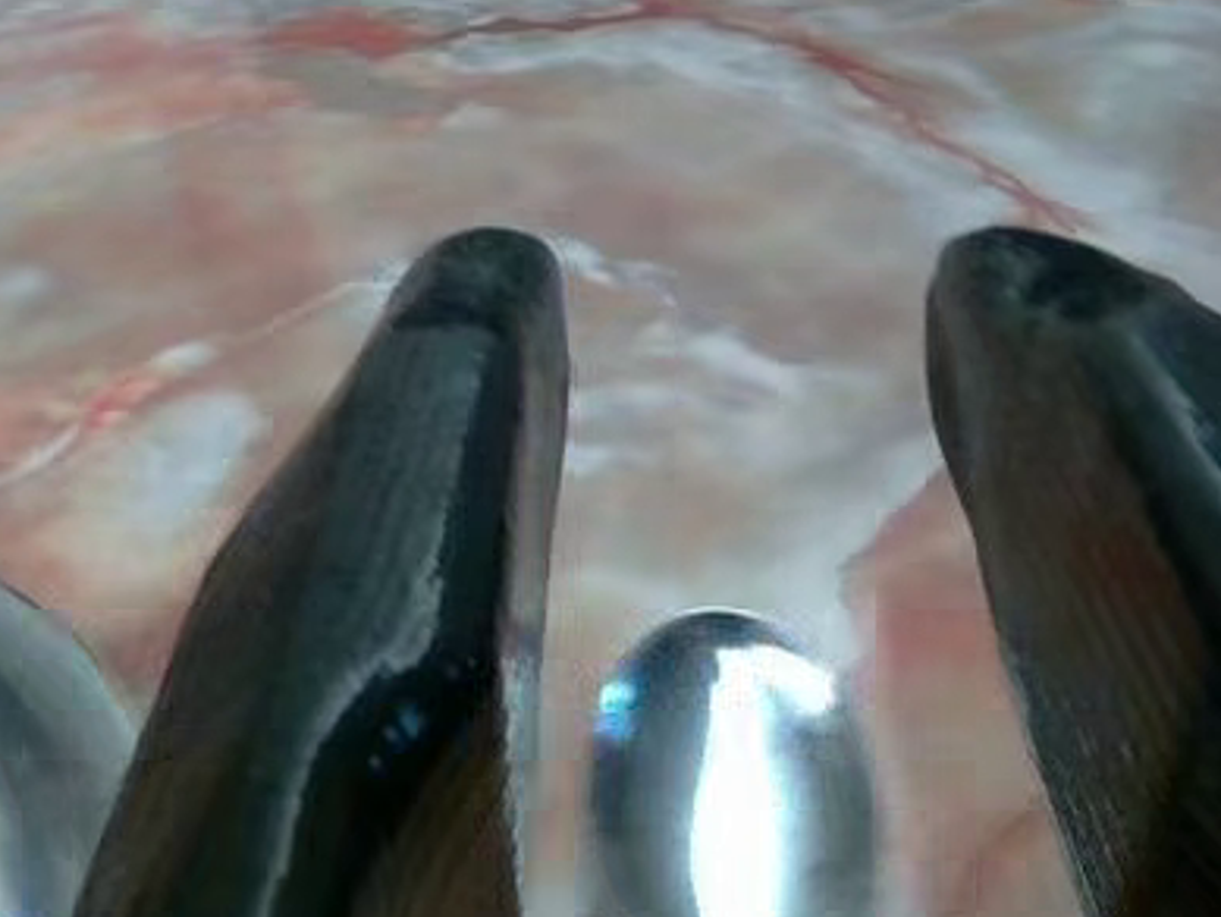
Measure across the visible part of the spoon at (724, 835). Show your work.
Physical span ≈ 3.8 cm
Edges: (594, 835), (874, 835)
Apparent span = 874 - 594 = 280 px
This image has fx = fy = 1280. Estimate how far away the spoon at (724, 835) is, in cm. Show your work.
Distance from the camera = focal length * physical span / apparent span = 1280 * 3.8 / 280 = 17.4 cm
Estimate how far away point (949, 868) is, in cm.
17.9
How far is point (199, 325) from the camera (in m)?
0.305
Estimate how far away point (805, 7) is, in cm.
47.9
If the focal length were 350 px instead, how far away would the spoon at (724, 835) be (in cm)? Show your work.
Distance from the camera = focal length * physical span / apparent span = 350 * 3.8 / 280 = 4.8 cm
